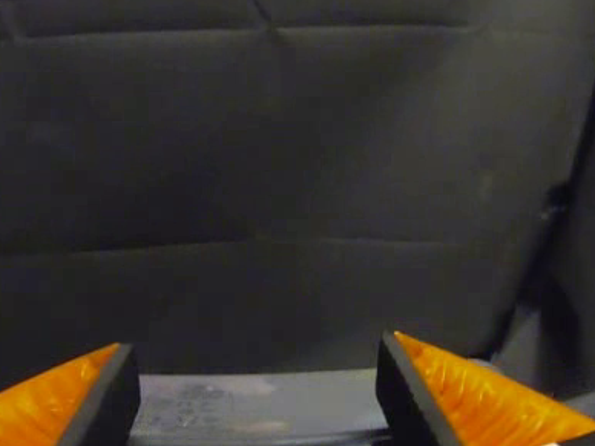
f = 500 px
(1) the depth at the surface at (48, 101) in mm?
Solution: About 576 millimeters
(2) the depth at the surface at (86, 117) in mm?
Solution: About 598 millimeters
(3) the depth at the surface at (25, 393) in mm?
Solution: About 110 millimeters
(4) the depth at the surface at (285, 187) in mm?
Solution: About 710 millimeters
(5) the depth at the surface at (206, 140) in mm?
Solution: About 648 millimeters
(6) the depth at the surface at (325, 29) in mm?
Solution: About 589 millimeters
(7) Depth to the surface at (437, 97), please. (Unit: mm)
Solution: About 671 millimeters
